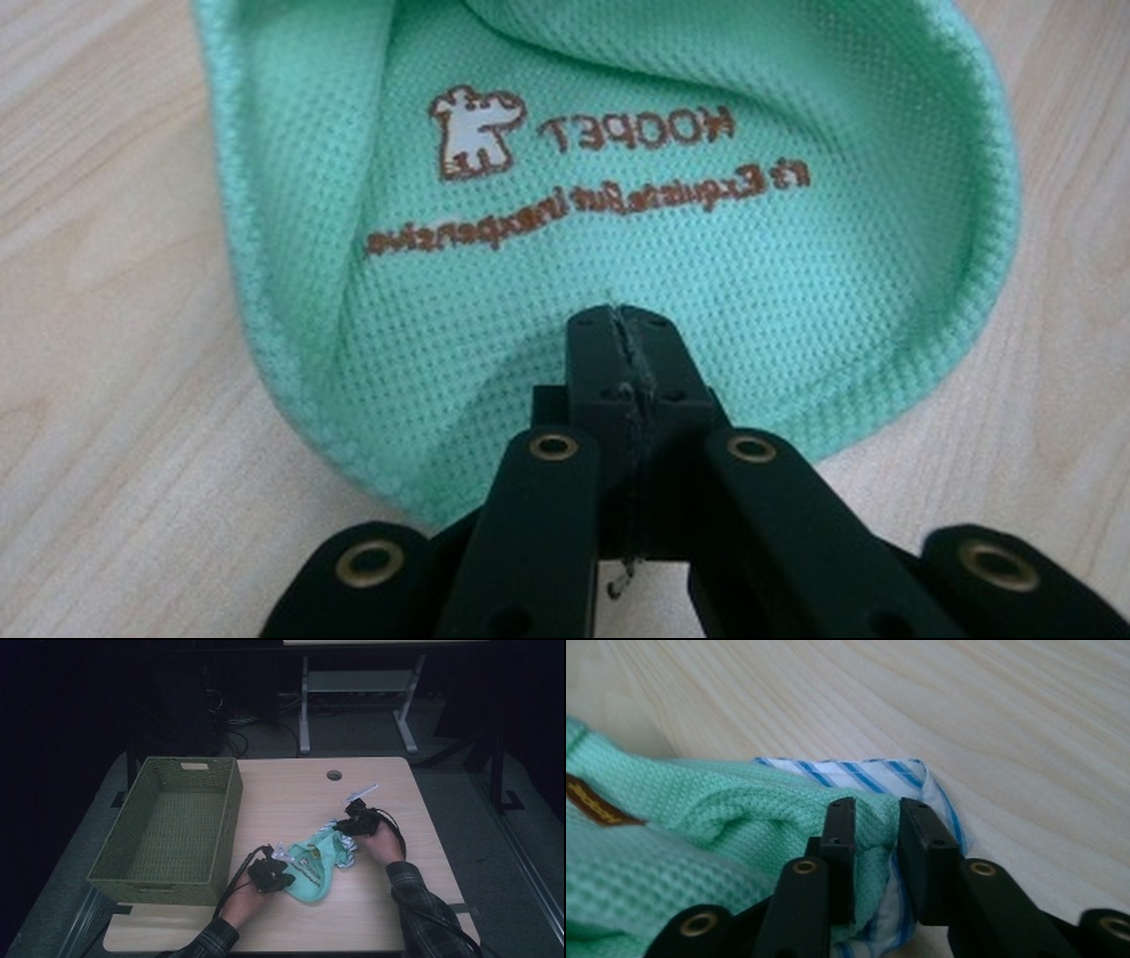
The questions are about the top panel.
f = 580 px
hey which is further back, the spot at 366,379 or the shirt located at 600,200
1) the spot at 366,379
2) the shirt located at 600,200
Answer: 2
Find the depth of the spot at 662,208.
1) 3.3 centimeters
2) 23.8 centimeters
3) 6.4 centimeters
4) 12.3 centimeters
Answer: 4
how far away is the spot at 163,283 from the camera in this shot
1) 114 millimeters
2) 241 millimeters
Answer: 1
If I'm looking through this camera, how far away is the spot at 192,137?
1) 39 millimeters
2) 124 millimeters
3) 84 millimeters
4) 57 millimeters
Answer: 2
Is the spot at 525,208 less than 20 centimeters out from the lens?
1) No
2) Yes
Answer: 2
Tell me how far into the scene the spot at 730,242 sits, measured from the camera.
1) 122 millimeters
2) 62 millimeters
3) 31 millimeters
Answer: 1
